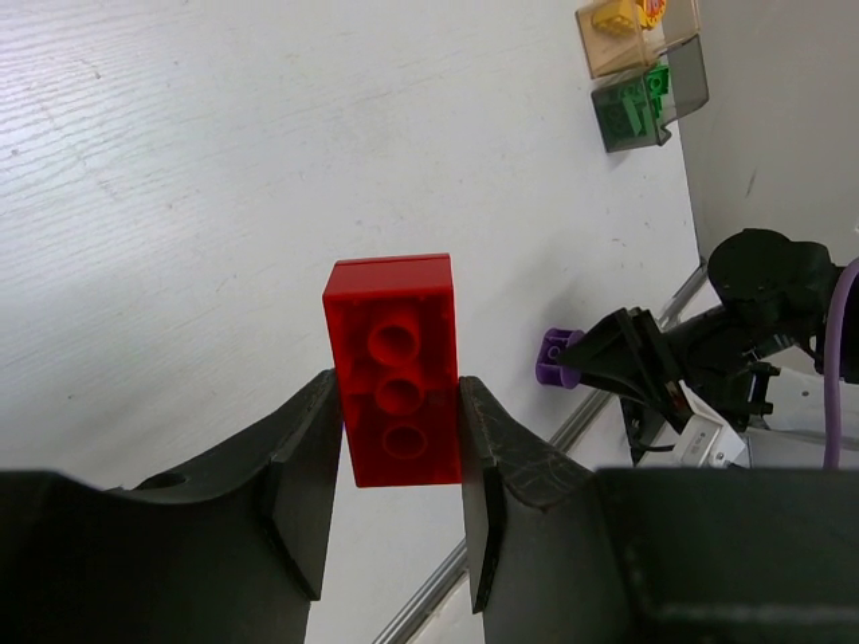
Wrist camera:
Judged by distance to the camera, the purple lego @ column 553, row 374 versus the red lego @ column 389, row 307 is farther.
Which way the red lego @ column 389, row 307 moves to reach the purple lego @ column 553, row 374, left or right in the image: right.
